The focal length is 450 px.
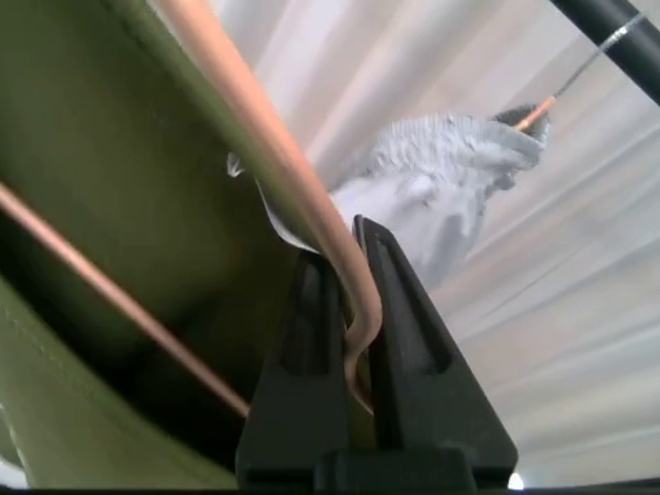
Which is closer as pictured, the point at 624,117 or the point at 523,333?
the point at 624,117

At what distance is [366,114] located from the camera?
3.215ft

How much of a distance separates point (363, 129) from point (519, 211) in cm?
37.5

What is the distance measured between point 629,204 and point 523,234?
19.7cm

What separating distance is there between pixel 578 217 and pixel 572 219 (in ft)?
0.034

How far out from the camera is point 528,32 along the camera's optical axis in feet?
2.364

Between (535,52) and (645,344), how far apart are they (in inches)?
25.55

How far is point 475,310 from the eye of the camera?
1.129 meters

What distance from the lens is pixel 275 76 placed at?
1052mm

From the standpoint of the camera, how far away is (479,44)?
0.787 m

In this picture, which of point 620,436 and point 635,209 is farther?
point 620,436

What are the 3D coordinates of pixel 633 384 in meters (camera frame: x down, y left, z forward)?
(0.305, -0.675, 1.006)

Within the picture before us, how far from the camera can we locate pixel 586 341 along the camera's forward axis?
1.012 metres

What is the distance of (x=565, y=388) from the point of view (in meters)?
1.105

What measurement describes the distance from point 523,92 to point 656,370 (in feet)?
2.177

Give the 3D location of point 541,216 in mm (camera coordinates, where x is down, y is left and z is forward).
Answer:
(-62, -425, 910)

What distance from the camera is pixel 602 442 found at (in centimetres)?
111.9

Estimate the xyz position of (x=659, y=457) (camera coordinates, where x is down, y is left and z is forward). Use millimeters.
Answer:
(490, -768, 1054)

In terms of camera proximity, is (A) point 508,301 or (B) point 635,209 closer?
(B) point 635,209

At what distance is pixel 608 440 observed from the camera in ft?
3.643

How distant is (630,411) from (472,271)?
483 millimetres
